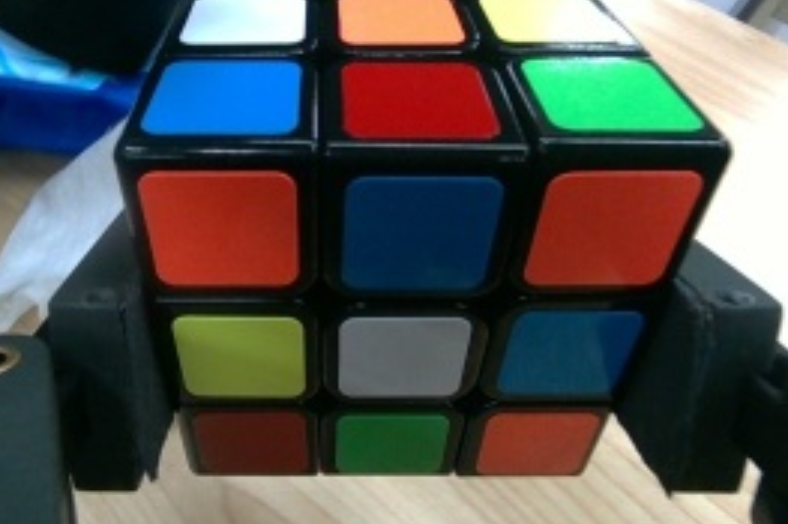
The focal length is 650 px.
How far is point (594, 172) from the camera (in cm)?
6.4
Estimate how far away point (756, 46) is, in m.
0.427
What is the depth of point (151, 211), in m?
0.066
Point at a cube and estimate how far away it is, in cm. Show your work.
Pixel: (414, 208)
Edges: (130, 211), (702, 211)
Size in pixels = 702 - 130 = 572 px
Physical size: about 5.9 cm
Distance from the camera = focal length * physical size / size in pixels = 650 * 5.9 / 572 = 6.7 cm
